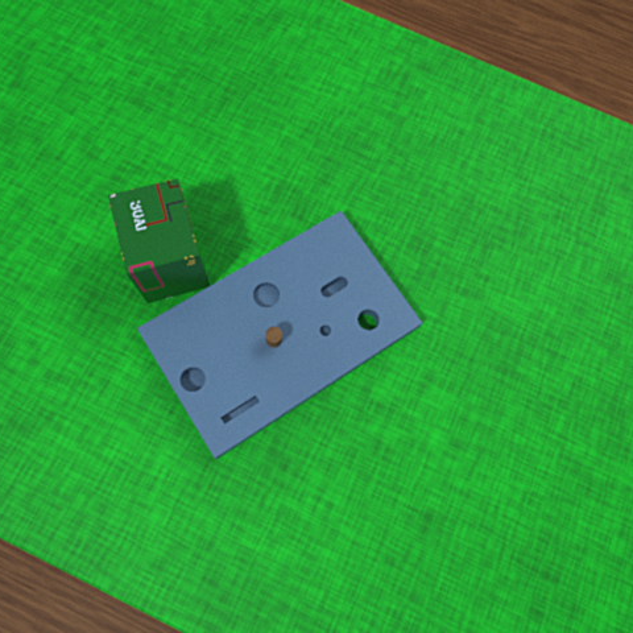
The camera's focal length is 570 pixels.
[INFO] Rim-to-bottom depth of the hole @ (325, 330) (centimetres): 0.7 centimetres
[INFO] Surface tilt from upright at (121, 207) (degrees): 90°
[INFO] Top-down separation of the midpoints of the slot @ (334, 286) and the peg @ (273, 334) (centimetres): 6.4 centimetres
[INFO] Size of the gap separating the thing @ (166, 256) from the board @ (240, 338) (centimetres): 0.4 centimetres
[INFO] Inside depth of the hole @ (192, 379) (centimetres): 1.1 centimetres
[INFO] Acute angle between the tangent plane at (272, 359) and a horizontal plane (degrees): 0°
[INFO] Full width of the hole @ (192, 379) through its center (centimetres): 1.9 centimetres
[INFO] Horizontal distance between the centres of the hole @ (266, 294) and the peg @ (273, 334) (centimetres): 3.7 centimetres
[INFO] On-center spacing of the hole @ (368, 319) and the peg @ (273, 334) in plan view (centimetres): 7.5 centimetres
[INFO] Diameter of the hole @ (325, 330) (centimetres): 0.9 centimetres
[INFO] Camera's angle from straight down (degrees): 17°
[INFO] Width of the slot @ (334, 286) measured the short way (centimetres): 1.0 centimetres
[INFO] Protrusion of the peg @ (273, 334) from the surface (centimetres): 1.6 centimetres
